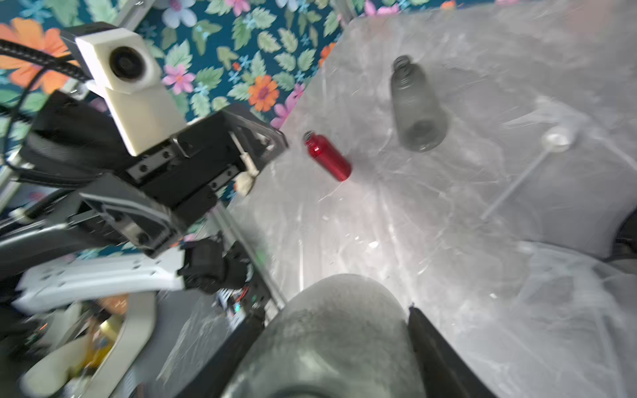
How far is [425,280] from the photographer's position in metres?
0.33

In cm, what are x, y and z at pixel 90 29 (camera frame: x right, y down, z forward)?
(-16.4, -10.5, 15.3)

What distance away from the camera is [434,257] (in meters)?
0.34

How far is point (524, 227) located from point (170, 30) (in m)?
0.78

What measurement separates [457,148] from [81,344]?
108.6cm

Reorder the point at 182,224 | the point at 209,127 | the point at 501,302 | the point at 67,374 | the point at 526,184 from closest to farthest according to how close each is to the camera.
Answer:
the point at 182,224, the point at 209,127, the point at 501,302, the point at 526,184, the point at 67,374

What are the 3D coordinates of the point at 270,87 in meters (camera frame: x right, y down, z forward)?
(-0.185, -0.319, 0.714)

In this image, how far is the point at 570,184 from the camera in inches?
11.21

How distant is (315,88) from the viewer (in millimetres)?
695

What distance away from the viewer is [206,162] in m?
0.21

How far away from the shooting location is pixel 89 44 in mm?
139

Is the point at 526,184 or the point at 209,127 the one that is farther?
the point at 526,184

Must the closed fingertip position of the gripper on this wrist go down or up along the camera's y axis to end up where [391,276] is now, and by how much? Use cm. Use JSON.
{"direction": "down", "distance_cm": 7.2}

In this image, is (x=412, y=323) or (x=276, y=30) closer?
(x=412, y=323)

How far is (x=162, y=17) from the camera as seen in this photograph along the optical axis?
1.651 feet

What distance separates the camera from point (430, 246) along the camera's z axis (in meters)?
0.34

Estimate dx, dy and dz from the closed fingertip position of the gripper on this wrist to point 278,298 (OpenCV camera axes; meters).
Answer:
(-0.103, 0.150, 0.365)

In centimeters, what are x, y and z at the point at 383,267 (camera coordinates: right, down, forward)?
(9.1, 11.4, 37.1)

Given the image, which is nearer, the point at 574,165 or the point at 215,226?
the point at 574,165

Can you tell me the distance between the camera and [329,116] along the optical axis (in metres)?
0.60

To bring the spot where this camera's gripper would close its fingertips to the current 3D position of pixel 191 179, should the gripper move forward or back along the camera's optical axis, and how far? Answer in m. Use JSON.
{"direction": "forward", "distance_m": 0.111}

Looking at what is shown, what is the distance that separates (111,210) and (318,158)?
0.31 meters

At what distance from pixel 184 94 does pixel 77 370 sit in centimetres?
73.7

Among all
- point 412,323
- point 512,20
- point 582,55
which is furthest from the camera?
point 512,20

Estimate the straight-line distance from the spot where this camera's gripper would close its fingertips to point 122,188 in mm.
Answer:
164

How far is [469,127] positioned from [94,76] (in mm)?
467

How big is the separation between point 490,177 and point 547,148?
7.7 cm
